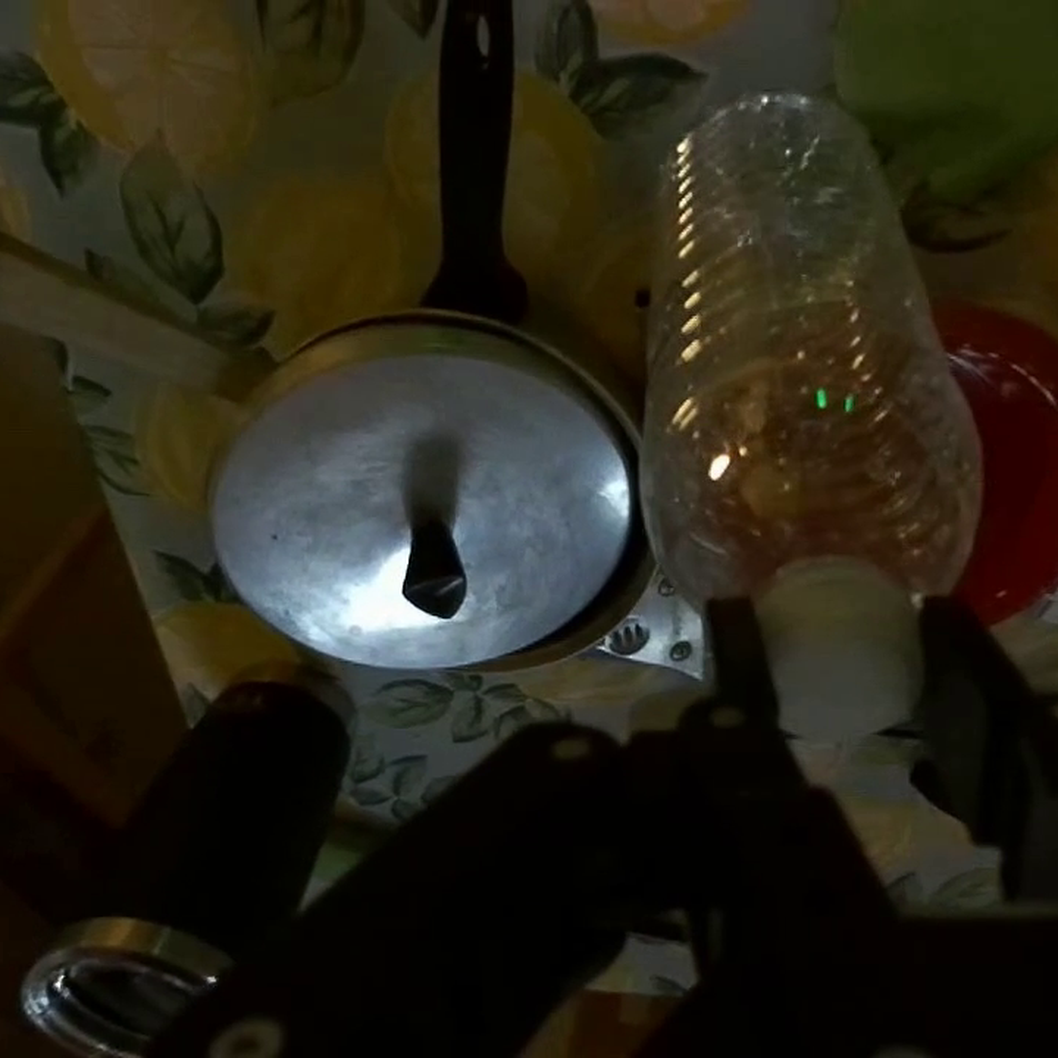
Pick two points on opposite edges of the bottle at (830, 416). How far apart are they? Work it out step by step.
Real size: about 6.0 cm
Edge pixels: (645, 416), (970, 416)
Apparent size = 970 - 645 = 325 px
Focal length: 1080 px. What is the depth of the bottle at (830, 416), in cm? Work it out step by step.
Depth = focal length * real size / apparent size = 1080 * 6.0 / 325 = 19.9 cm
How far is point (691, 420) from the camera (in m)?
0.195
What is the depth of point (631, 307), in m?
0.402
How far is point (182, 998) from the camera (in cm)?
42.1
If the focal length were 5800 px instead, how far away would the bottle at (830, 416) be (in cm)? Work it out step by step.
Depth = focal length * real size / apparent size = 5800 * 6.0 / 325 = 107.1 cm
